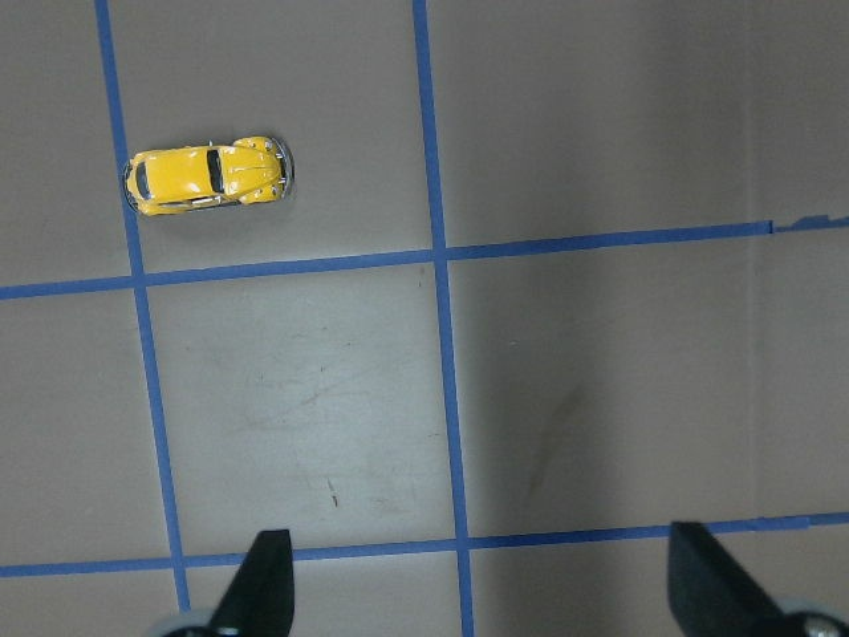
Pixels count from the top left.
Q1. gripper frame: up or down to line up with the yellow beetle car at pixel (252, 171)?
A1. Up

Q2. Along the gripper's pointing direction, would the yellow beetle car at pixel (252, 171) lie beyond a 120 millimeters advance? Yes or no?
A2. Yes

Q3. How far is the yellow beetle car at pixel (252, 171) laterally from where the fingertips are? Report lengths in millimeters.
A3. 143 millimeters left

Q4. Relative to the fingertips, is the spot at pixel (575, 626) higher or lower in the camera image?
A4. Lower

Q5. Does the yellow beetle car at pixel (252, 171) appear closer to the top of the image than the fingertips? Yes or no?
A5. Yes

